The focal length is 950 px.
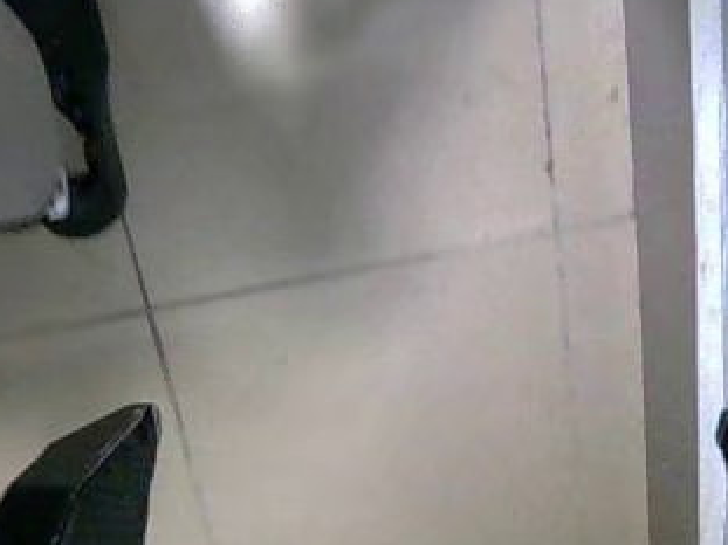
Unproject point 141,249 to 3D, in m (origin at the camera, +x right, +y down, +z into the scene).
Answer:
(-0.146, -0.015, 0.621)

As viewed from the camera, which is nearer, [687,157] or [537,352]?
[687,157]

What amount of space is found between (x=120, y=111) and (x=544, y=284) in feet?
0.997

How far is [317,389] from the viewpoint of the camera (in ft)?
2.181

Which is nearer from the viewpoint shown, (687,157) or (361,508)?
(687,157)

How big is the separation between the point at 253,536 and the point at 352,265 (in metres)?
0.219

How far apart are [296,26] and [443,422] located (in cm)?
29.2

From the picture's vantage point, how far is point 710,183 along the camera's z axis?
56.2 cm

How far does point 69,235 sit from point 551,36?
32.6cm

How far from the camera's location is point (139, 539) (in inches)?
3.92

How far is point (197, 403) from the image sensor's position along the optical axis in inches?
25.92

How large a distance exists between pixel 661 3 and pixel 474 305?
8.91 inches

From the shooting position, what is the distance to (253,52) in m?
0.588

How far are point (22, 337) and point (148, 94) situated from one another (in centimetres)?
18.5

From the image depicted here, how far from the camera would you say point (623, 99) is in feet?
2.071

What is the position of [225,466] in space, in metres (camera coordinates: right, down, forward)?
(-0.099, 0.139, 0.673)

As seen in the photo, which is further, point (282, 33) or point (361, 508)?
point (361, 508)

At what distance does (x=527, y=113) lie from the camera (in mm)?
620

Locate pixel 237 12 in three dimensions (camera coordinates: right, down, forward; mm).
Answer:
(-76, -155, 575)

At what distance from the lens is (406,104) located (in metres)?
0.608

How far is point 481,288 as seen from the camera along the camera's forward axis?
0.655m
